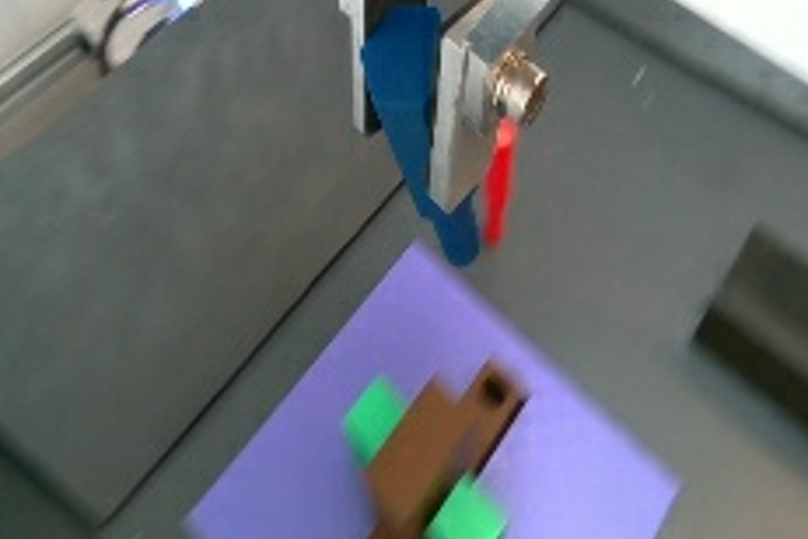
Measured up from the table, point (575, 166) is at 0.000 m.
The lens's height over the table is 0.418 m.
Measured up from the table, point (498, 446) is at 0.054 m.
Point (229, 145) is 0.096 m above the table.
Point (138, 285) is 0.077 m above the table.
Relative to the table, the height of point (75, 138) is 0.148 m.
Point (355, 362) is 0.054 m above the table.
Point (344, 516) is 0.054 m above the table.
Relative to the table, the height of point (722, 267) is 0.000 m.
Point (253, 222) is 0.056 m above the table.
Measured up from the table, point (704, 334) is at 0.015 m.
